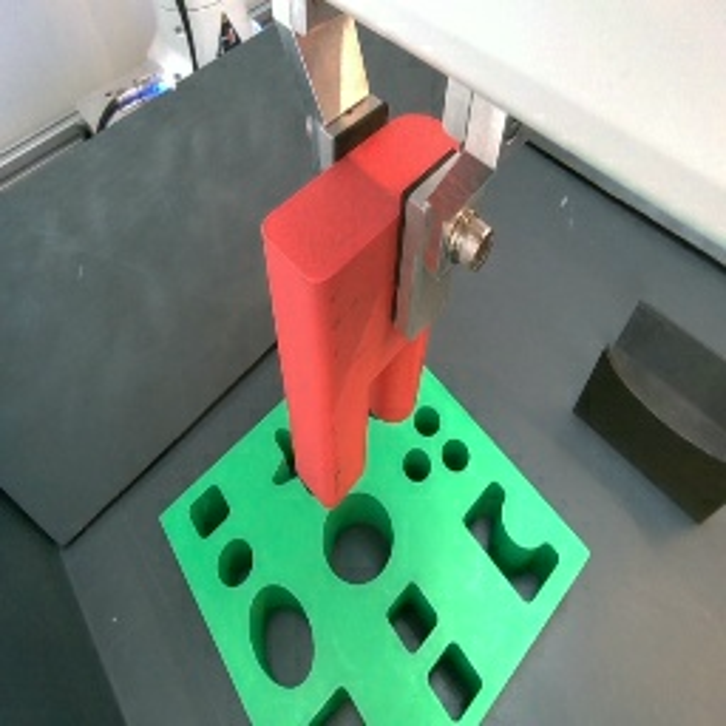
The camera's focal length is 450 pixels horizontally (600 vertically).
**How far away from the viewer does the point at (69, 682) sit, in meters? No need to be exact.**
~0.31 meters

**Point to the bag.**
can't see any bag

**Give the depth of the point at (639, 679) relative to the camera. Report lengths in meters. No need to be exact.**
~0.32 meters

**At which pixel can you see the green board, and how far away, in meters?**
(455, 562), 0.32 meters

